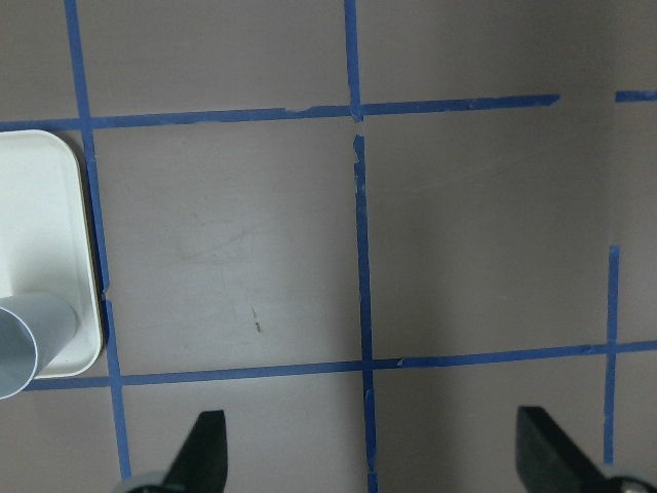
[request] Camera distance of the spot at pixel (487, 205) (millimeters)? Format: JSON
[reply] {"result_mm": 444}
[request] depth of the spot at pixel (74, 294)
Give it in millimeters. Format: JSON
[reply] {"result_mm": 436}
[request] distance from the spot at pixel (130, 250) to the spot at pixel (141, 323) (millimeters)? Format: JSON
[reply] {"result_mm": 69}
[request] Give an estimate of the distance between the spot at pixel (74, 294) and the spot at pixel (487, 205). Give it in millimeters. Format: JSON
[reply] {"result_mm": 389}
